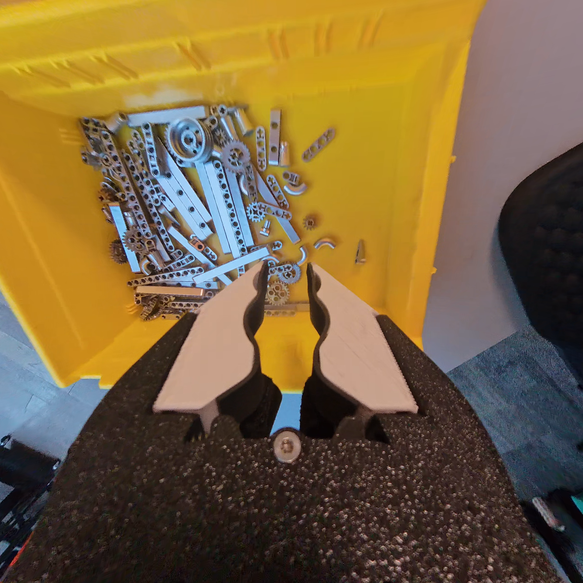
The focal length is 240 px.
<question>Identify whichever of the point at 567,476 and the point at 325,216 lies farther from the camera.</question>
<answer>The point at 567,476</answer>
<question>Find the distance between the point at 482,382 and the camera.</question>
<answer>About 42.2 inches</answer>
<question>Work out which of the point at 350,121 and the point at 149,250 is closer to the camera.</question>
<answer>The point at 350,121</answer>
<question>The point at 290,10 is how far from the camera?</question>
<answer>About 4.2 inches</answer>
